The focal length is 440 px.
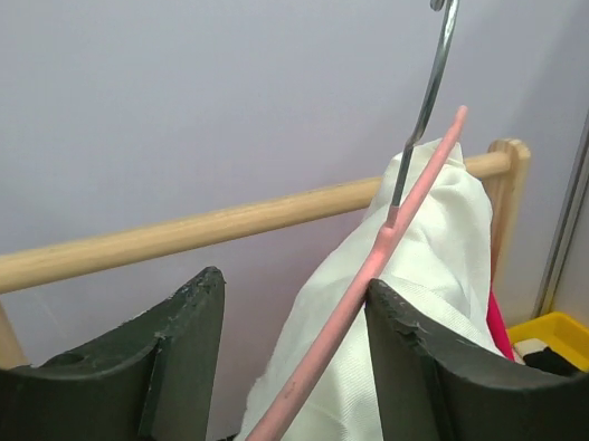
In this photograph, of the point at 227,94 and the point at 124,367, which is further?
the point at 227,94

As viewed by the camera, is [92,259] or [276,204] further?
[276,204]

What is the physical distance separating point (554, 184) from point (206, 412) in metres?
0.94

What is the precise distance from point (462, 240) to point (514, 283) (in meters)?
0.81

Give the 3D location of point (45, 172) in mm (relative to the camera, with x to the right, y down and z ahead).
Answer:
(-290, -56, 512)

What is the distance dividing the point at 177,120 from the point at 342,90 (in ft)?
0.75

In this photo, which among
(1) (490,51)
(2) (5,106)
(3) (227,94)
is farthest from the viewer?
(1) (490,51)

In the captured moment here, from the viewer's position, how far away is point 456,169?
279 millimetres

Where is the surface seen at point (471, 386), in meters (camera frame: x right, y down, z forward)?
(0.027, 0.025, 0.064)

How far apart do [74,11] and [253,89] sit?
0.21m

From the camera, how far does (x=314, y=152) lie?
634 mm

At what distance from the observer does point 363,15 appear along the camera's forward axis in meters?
0.58

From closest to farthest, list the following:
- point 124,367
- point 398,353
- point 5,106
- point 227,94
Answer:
1. point 124,367
2. point 398,353
3. point 5,106
4. point 227,94

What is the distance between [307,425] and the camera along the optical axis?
17.5cm

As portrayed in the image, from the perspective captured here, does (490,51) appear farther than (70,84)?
Yes

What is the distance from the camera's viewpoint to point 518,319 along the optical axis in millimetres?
1036

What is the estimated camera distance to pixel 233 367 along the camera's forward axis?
74.4cm

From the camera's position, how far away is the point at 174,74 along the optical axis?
0.52 meters

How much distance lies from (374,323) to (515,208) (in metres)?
0.42

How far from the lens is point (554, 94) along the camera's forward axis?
77.0 centimetres

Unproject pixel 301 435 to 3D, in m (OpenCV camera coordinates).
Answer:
(0.003, 0.088, 0.174)

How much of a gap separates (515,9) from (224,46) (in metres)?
0.46

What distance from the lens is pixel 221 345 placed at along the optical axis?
714 millimetres
